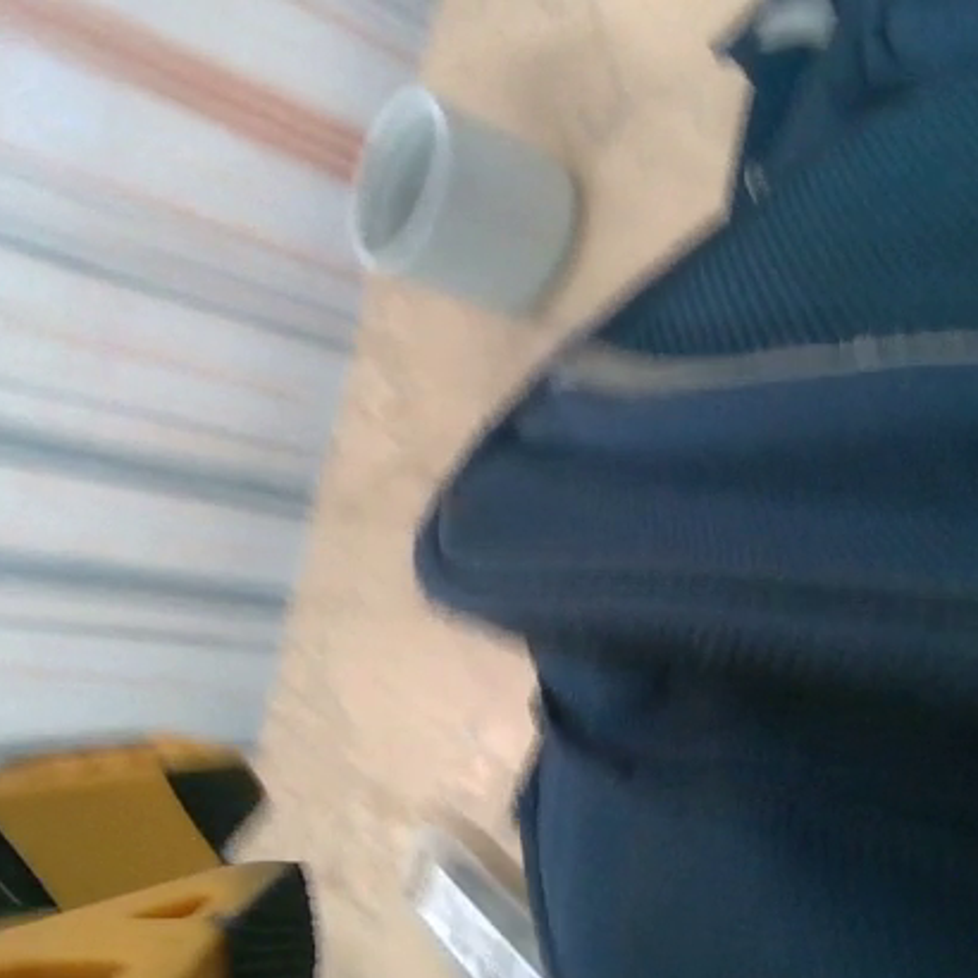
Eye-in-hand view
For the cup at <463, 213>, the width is 6.8 cm.
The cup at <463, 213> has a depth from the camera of 37.2 cm.
